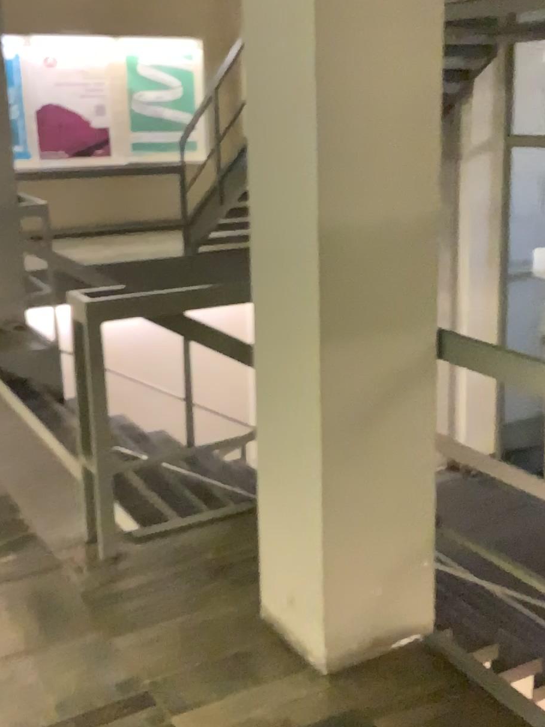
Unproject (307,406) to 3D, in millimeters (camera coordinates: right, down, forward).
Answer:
(92, 112, 2504)

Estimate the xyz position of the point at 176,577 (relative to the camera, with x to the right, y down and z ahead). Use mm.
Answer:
(-306, 690, 3163)

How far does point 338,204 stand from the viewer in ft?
7.64

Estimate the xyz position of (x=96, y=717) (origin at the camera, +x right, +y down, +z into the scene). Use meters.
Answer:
(-0.44, 0.88, 2.48)

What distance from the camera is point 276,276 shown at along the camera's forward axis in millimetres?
2551

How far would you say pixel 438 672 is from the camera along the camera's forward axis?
2595 mm

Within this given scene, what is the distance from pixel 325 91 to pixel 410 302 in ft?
1.98

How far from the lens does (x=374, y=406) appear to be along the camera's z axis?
2.52m

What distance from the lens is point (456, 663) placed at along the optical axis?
2.62 m

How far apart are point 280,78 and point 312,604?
1408mm

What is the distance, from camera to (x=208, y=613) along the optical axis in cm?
294

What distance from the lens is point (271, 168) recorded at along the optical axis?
8.20ft

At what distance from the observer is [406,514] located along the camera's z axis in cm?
266

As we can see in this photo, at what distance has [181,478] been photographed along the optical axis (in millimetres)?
3951
